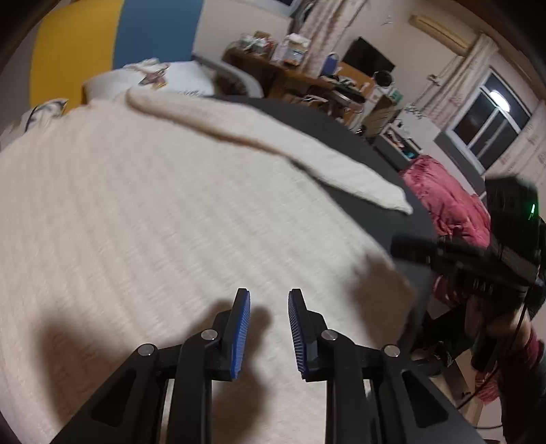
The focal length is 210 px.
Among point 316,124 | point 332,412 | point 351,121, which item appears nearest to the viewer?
point 332,412

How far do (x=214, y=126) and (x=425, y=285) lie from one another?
41.4 centimetres

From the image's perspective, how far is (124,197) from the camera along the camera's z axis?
0.554ft

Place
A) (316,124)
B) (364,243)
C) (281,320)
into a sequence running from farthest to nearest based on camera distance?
(316,124) → (364,243) → (281,320)

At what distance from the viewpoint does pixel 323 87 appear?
41.87 inches

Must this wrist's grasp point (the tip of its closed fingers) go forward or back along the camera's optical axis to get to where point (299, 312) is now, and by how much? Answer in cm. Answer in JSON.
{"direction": "back", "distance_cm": 3.1}

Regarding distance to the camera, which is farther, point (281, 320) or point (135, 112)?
point (135, 112)

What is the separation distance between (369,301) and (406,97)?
3015mm

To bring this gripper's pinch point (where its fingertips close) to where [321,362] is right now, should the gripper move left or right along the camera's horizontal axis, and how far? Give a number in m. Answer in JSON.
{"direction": "right", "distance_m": 0.021}

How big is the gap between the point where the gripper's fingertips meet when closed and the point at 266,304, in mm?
42

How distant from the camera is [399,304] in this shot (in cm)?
22.5

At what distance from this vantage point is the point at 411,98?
1.80 meters

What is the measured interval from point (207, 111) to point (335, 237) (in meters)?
0.27

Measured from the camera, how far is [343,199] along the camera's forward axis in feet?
0.99

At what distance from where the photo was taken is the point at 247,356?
0.461ft

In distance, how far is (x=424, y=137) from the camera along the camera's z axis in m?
1.83

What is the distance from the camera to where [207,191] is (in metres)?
0.21

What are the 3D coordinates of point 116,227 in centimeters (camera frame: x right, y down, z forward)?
(-13.6, -1.0, 15.1)

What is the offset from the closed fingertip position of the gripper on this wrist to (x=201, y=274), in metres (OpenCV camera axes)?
(-0.054, -0.006, 0.031)

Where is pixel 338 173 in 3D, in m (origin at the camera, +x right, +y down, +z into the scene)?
(0.114, -0.106, 0.321)

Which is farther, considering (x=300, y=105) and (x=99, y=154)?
(x=300, y=105)

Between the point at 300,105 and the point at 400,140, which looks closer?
the point at 300,105

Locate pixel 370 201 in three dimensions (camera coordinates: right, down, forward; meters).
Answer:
(0.179, -0.065, 0.337)

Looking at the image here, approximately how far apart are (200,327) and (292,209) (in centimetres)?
16.3

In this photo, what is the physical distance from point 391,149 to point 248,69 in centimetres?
190.8

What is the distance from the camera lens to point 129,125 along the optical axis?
0.744 ft

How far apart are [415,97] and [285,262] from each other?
3.07 m
